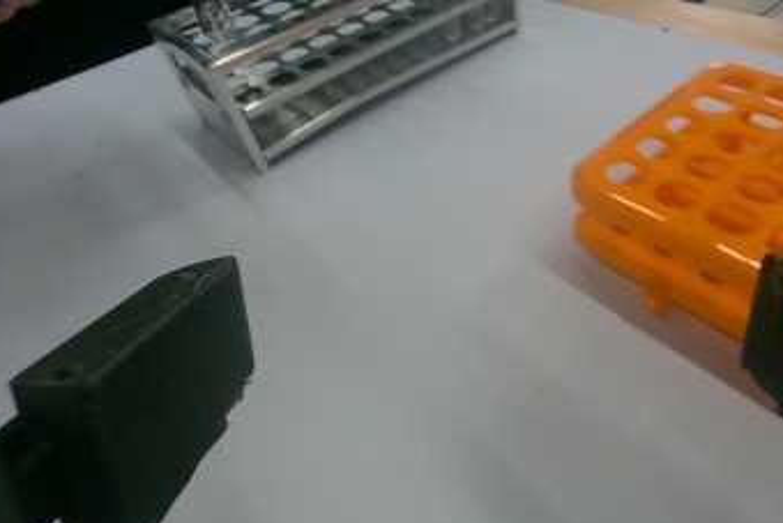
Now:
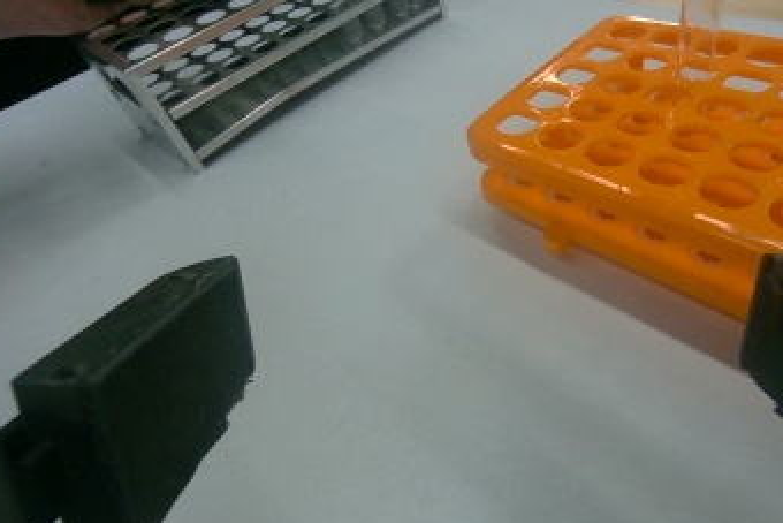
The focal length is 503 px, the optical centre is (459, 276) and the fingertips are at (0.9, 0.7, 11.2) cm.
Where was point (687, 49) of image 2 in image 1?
out of view
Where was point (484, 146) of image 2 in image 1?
[588, 189]
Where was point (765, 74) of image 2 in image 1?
out of view
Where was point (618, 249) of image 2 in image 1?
[723, 316]
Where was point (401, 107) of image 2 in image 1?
[475, 126]
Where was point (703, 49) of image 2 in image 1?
out of view
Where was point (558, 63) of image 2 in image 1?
[665, 108]
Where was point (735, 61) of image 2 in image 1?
out of view
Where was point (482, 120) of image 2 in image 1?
[588, 163]
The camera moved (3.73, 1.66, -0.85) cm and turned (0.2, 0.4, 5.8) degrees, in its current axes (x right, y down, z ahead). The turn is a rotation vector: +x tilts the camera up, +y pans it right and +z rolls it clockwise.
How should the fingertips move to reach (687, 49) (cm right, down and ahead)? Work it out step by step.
Match in image 1: out of view, so can't triangulate
Depth by eye ≈ 21.4 cm
Right of the camera ≈ 9.8 cm
Down from the camera ≈ -9.8 cm
Offset = (right, down, depth) - fingertips = (9.8, -9.8, 21.4) - (0.9, 0.7, 11.2) = (8.9, -10.5, 10.2) cm
Between the fingers? no
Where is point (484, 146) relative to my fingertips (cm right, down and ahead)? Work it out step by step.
Match in image 1: (588, 189)
Lens distortion: small
Corrected for the turn = (588, 189) rotated by (-0.2, -0.4, -5.8) degrees = (575, 179)
Disparity in x = 575 - 484 = 91 px
Pixels from centre = 575 - 459 = 116 px
Depth = (focal length * move right - pixels from centre * move ahead) / disparity = (503 * 3.73 - 116 * (-0.85)) / 91 = (1876.19 - (-98.6)) / 91 = 1974.79 / 91 = 21.7 cm
Right of the camera = (x - centre x) * depth / focal length = (484 - 459) * 21.7 / 503 = 1.1 cm
Down from the camera = (y - centre y) * depth / focal length = (146 - 276) * 21.7 / 503 = -5.6 cm
Offset = (right, down, depth) - fingertips = (1.1, -5.6, 21.7) - (0.9, 0.7, 11.2) = (0.2, -6.3, 10.5) cm
Between the fingers? no
